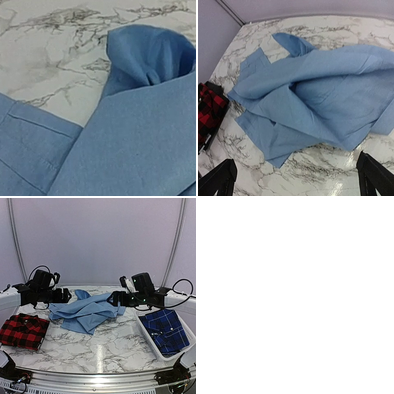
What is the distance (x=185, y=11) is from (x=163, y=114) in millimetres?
226

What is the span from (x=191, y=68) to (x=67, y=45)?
0.539 feet

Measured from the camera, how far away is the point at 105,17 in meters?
0.407

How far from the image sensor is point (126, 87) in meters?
0.334

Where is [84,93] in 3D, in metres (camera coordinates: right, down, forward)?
(-0.016, -0.005, 0.344)

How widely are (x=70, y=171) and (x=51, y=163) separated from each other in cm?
4.1

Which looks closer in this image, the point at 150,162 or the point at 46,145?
the point at 150,162

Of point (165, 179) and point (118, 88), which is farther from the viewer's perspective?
point (118, 88)

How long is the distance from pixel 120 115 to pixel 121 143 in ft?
0.112

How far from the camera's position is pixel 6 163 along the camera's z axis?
287mm

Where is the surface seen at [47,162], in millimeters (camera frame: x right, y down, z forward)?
(-53, 64, 289)

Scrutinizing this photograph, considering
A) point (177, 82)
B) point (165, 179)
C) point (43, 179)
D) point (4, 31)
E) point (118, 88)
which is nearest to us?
point (165, 179)

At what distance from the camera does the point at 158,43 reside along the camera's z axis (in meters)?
0.298

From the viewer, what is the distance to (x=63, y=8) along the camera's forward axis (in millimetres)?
412

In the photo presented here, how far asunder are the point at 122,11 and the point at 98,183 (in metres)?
0.269

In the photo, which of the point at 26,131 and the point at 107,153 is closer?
the point at 107,153

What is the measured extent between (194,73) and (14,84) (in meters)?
0.211

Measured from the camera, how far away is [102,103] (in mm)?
312

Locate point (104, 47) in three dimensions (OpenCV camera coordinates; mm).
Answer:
(7, -66, 379)

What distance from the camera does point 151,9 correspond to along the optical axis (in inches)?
16.59

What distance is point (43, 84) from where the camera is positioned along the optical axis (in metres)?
0.348

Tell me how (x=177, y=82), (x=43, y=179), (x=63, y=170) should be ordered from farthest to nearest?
(x=177, y=82), (x=43, y=179), (x=63, y=170)

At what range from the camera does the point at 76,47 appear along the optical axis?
37.7 cm
